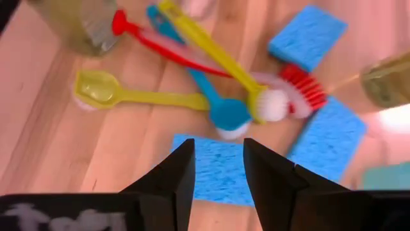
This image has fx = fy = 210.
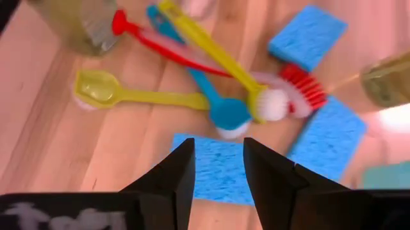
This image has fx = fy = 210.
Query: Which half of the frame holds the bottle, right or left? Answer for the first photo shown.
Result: right
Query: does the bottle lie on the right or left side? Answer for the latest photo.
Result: right
